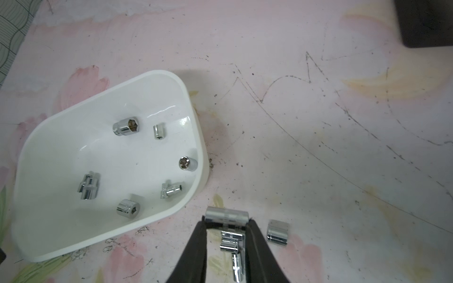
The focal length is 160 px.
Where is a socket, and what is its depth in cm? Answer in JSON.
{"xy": [227, 214], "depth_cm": 9.3}
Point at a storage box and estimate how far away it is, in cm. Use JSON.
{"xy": [61, 147], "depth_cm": 24.5}
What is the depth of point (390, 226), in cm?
16.9
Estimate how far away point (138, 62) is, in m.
0.30
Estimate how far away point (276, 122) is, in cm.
22.2
